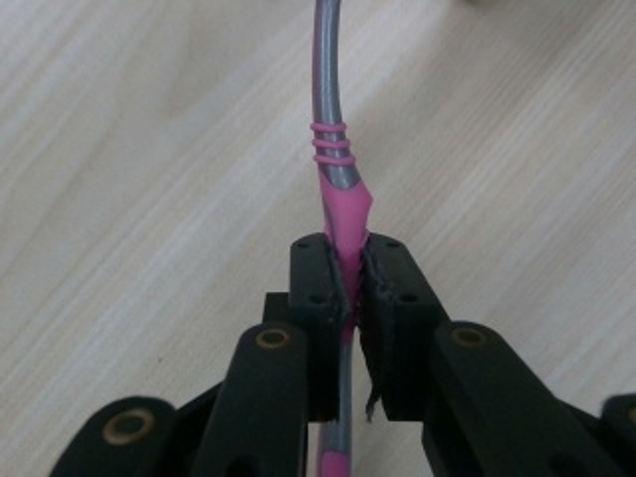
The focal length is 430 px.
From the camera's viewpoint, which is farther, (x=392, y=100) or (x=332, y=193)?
(x=392, y=100)

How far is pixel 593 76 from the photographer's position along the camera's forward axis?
155 millimetres

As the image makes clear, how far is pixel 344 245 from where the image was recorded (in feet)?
0.325

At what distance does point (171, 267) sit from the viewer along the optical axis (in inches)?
6.21

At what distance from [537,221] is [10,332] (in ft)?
0.649

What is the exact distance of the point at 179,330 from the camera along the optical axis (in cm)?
15.6

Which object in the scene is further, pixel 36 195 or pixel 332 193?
pixel 36 195

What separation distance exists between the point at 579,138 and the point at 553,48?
34 mm

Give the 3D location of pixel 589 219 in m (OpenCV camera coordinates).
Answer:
(0.095, -0.007, 0.152)

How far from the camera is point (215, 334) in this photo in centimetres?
15.6

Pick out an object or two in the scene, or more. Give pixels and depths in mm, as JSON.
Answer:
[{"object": "pink-and-grey toothbrush", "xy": [332, 150], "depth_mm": 95}]

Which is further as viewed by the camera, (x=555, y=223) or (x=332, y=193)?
(x=555, y=223)

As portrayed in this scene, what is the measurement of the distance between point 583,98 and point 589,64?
0.013m

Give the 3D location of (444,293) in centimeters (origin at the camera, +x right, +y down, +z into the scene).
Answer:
(4.4, 1.9, 15.3)

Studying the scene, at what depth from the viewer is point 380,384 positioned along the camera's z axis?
81 mm

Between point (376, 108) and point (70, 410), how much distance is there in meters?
0.158

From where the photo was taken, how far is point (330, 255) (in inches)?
3.81

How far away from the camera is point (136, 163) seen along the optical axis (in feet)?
0.528
